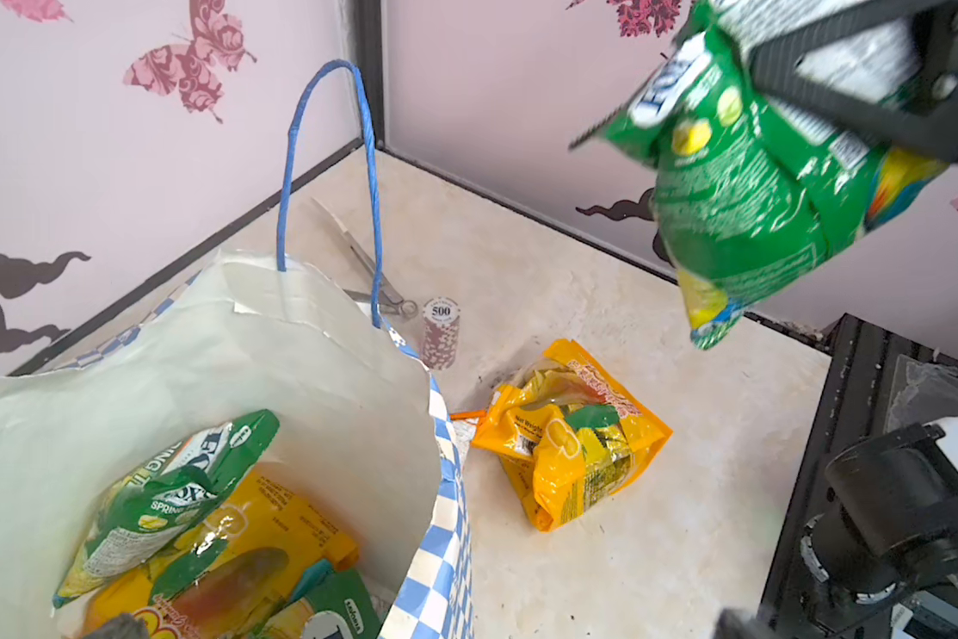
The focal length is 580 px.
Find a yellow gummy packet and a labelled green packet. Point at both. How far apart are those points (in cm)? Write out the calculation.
Yellow gummy packet: pixel (565, 424), depth ≈ 49.4 cm
Labelled green packet: pixel (175, 489), depth ≈ 36.9 cm
Difference in the image plane ≈ 28.1 cm
Depth difference = 49.4 − 36.9 = 12.5 cm
Straight-line distance = √(difference in the image plane² + depth difference²) = √(28.1² + 12.5²) = 30.8 cm
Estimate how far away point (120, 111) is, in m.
0.654
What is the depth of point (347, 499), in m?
0.472
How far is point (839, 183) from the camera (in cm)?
23.5
